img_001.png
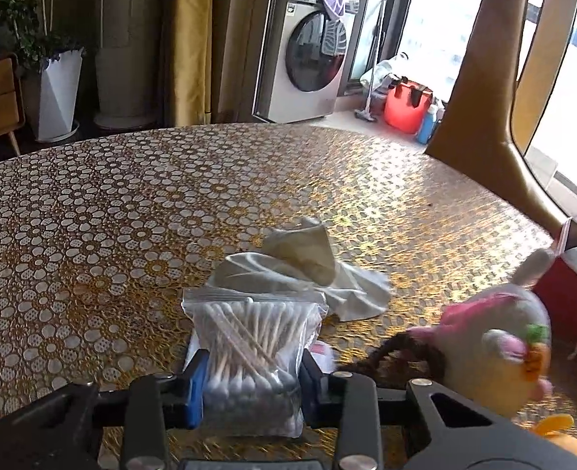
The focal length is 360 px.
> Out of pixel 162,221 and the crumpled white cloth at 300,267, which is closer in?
the crumpled white cloth at 300,267
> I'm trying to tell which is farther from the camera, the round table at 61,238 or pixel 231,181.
pixel 231,181
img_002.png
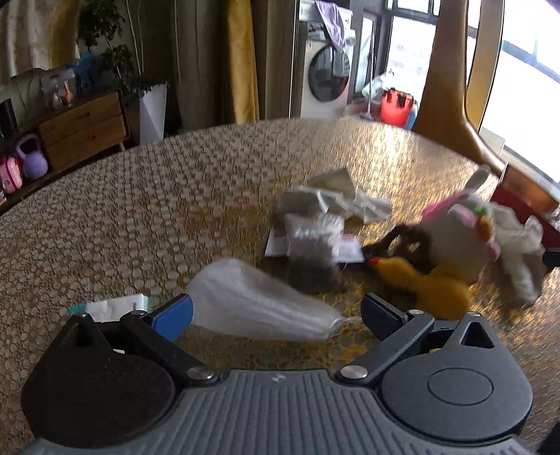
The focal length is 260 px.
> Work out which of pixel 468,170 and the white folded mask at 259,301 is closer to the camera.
the white folded mask at 259,301
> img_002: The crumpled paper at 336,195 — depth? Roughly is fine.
roughly 0.28 meters
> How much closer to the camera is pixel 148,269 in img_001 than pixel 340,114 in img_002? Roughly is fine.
1.69 meters
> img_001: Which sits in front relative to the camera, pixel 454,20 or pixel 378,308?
pixel 378,308
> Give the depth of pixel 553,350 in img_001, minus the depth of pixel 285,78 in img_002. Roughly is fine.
-1.06 meters
